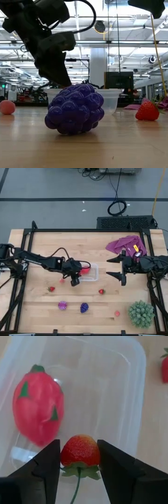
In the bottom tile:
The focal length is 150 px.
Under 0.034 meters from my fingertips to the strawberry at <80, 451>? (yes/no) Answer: Yes.
